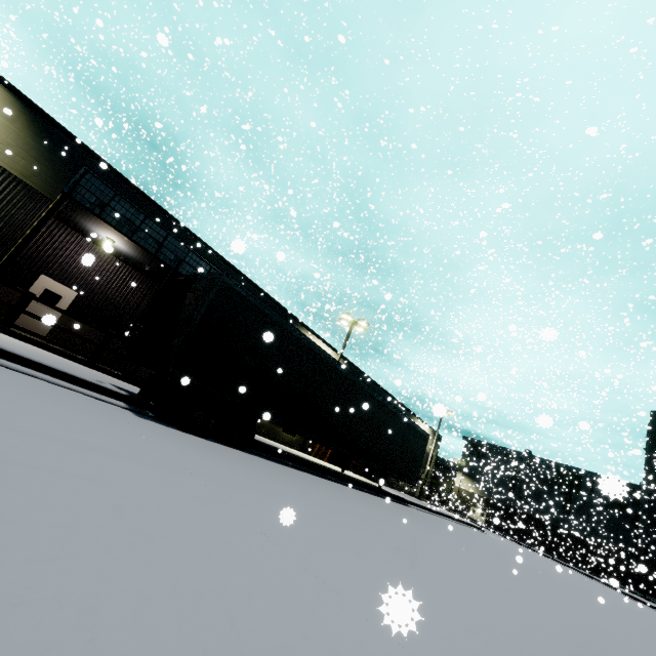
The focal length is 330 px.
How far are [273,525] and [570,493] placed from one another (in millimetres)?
77049

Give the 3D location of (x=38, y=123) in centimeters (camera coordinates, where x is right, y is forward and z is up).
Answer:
(-1116, 1264, 788)

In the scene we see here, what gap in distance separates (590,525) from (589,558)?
4.98 m

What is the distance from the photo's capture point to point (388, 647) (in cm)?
197

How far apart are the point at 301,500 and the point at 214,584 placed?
4.09m

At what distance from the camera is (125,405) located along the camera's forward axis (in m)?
7.45

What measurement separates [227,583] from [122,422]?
4.64 metres

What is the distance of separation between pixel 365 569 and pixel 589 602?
11076 mm

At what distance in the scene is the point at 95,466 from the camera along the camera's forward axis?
2.85 metres

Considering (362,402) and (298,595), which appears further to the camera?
(362,402)

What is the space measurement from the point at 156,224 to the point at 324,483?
1413cm

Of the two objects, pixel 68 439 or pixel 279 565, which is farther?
pixel 68 439

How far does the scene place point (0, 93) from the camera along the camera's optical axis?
11867mm

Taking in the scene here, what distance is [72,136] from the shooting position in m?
13.3

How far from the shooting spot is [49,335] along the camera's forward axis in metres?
14.8

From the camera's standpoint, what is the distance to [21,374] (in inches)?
235

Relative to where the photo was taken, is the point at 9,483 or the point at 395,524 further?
the point at 395,524

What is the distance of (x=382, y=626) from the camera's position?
7.28ft

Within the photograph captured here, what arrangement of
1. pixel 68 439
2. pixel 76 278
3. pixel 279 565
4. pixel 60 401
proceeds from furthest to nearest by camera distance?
pixel 76 278 → pixel 60 401 → pixel 68 439 → pixel 279 565

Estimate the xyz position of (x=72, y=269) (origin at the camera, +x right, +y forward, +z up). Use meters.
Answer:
(-11.88, 15.24, 2.74)

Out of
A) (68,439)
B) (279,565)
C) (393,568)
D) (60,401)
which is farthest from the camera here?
(60,401)

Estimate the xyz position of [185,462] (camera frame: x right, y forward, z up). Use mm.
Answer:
(-1996, 4578, -1881)

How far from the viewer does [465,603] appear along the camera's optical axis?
3688 millimetres
